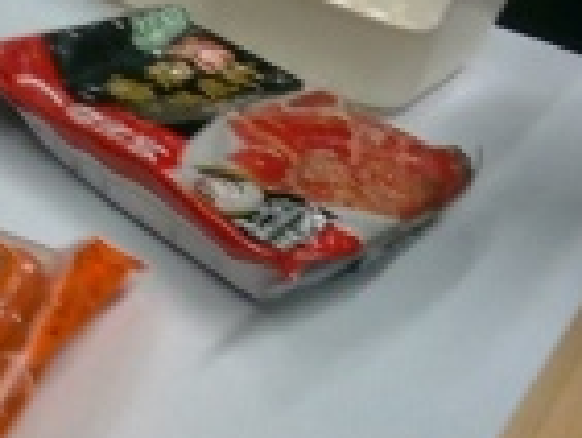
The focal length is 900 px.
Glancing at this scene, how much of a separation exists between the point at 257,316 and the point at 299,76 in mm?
201

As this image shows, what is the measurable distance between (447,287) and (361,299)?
0.136 ft

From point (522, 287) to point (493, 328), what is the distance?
0.036 meters

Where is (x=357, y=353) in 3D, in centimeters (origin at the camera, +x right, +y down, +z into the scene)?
(2.2, 4.8, 33.1)

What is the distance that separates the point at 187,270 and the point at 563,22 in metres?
0.795

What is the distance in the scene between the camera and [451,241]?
0.411 meters

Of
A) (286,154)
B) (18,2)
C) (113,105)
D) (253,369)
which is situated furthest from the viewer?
(18,2)

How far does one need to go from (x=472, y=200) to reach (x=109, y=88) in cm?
17.8

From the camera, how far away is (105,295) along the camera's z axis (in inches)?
11.33

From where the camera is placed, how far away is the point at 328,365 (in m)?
0.321

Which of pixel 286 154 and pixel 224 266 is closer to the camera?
pixel 224 266

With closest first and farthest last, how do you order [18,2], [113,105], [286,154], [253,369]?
[253,369]
[286,154]
[113,105]
[18,2]

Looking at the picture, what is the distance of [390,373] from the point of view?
0.326 m

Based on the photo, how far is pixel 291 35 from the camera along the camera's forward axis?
49.0 centimetres

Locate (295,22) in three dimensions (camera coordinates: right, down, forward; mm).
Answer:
(0, -102, 485)

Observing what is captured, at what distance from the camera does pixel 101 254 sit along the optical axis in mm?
309

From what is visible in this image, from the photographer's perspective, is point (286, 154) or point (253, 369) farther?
point (286, 154)

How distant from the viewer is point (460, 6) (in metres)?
0.474

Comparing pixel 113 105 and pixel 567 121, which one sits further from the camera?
pixel 567 121

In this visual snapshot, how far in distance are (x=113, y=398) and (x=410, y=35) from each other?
0.850ft

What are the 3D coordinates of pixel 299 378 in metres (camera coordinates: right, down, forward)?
(0.002, 0.054, 0.312)

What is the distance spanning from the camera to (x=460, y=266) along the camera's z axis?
1.300 feet

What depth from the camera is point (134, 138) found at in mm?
372
